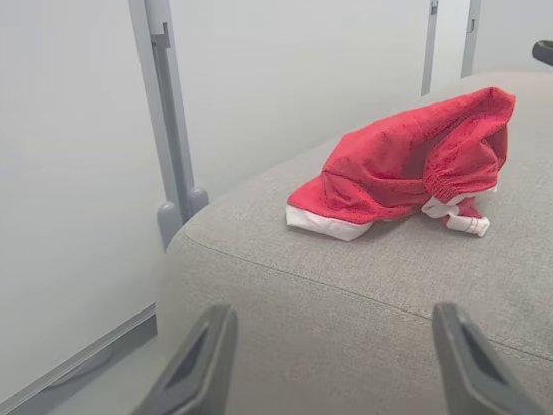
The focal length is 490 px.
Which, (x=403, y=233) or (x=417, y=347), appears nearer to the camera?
(x=417, y=347)

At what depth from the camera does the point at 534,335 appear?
0.33 metres

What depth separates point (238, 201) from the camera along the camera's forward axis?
1.828ft

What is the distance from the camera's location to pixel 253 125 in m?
1.01

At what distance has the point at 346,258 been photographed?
431 millimetres

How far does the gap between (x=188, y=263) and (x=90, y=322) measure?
343mm

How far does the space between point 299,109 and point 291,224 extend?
67.3cm

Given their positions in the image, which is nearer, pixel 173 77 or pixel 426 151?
pixel 426 151

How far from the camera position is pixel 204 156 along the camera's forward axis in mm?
918

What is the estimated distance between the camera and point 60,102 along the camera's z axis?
0.69 meters

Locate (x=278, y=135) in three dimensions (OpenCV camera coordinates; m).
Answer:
(0.008, -0.148, 1.074)

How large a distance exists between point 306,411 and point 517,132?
0.46 metres

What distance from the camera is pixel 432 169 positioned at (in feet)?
1.38

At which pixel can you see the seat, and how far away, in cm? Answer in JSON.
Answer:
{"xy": [332, 318], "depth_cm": 40.7}

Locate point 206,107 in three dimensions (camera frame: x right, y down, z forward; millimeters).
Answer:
(-116, -168, 899)

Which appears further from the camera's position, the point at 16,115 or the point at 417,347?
the point at 16,115

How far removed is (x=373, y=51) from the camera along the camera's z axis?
1294 mm

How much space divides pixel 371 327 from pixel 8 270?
498mm
